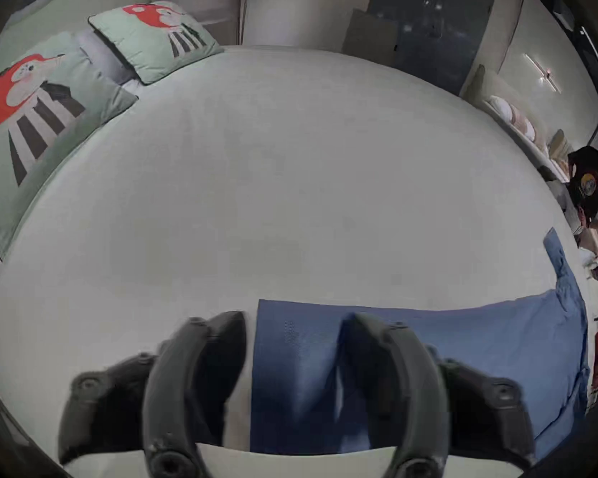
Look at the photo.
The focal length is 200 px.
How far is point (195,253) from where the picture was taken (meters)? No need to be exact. approx. 0.13 meters
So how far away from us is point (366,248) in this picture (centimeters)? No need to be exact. approx. 15 centimeters
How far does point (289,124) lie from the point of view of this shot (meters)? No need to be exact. approx. 0.23 meters
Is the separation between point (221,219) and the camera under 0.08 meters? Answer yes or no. no
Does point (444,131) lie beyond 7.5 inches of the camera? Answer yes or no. yes
